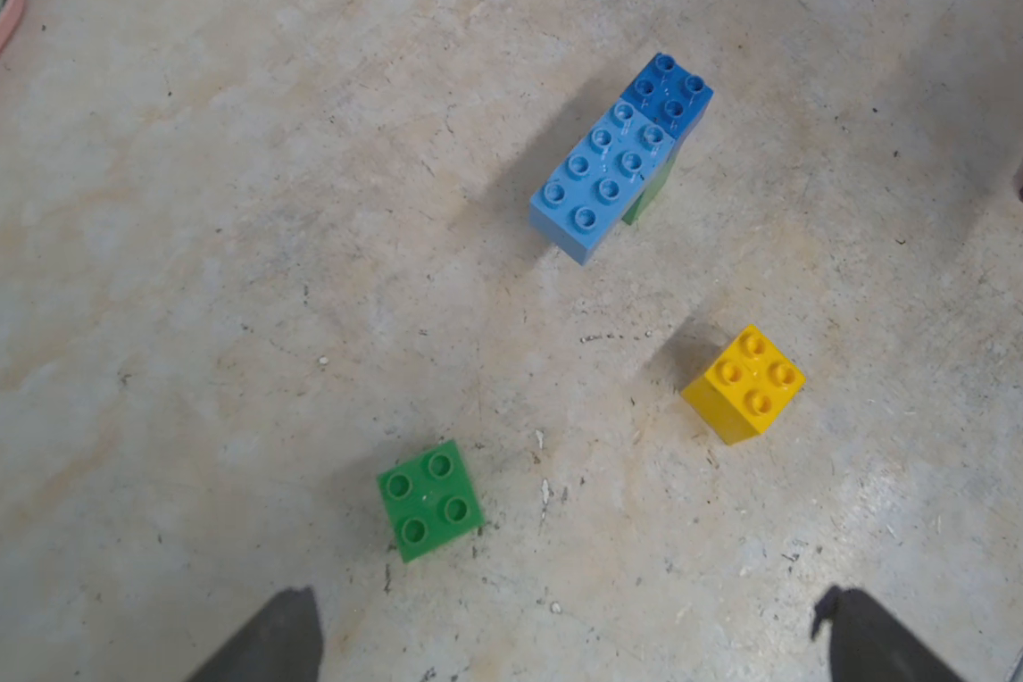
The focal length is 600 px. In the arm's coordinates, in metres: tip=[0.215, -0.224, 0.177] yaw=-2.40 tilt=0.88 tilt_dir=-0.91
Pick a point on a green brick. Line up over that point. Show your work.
Green brick: at (422, 487)
Where the gripper would land: (515, 567)
Error right in the image ~ -0.036 m
Error up in the image ~ 0.026 m
Image right, in the arm's axes = (cos(yaw), sin(yaw)) = (cos(-2.40), sin(-2.40)) = (-0.737, -0.675)
Image up, in the arm's axes = (-sin(yaw), cos(yaw)) = (0.675, -0.737)
Move = error right * image right + error up * image up = -0.036 * (-0.737, -0.675) + 0.026 * (0.675, -0.737) = (0.044, 0.005) m
New position = tip + move = (0.215, -0.224) + (0.044, 0.005) = (0.259, -0.219) m
Length of the move = sqrt(0.044**2 + 0.005**2) = 0.044 m
Lined up before the move (within 0.02 m)? 0.044 >= 0.02, so no
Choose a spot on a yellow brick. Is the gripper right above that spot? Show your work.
Yellow brick: at (744, 390)
Where the gripper would land: (515, 567)
Error right in the image ~ 0.090 m
Error up in the image ~ 0.061 m
Image right, in the arm's axes = (cos(yaw), sin(yaw)) = (cos(-2.40), sin(-2.40)) = (-0.737, -0.675)
Image up, in the arm's axes = (-sin(yaw), cos(yaw)) = (0.675, -0.737)
Move = error right * image right + error up * image up = 0.090 * (-0.737, -0.675) + 0.061 * (0.675, -0.737) = (-0.025, -0.106) m
New position = tip + move = (0.215, -0.224) + (-0.025, -0.106) = (0.190, -0.330) m
Length of the move = sqrt((-0.025)**2 + (-0.106)**2) = 0.109 m
Lined up (within 0.02 m)? 0.109 >= 0.02, so no
